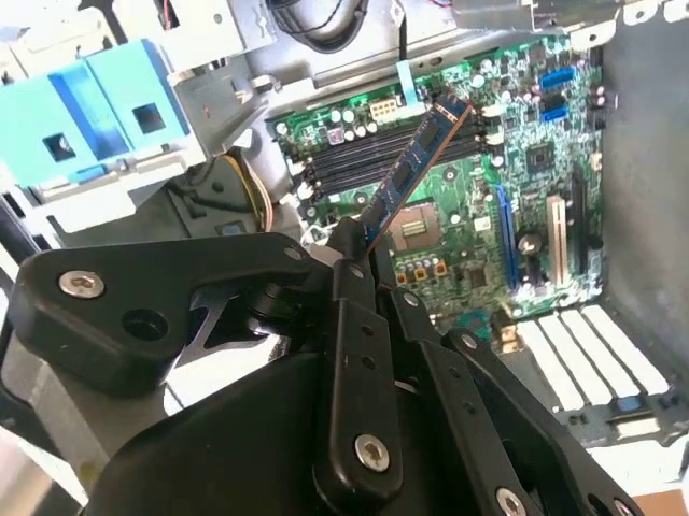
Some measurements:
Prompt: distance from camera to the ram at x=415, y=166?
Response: ~142 millimetres

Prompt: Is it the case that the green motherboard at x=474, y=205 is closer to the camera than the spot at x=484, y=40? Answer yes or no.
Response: no

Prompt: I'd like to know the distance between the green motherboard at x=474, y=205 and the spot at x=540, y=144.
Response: ~69 millimetres

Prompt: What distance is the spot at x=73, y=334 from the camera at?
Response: ~62 millimetres

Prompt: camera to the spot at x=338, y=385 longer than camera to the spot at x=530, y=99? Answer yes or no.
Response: no

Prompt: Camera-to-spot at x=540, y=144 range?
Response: ~332 millimetres

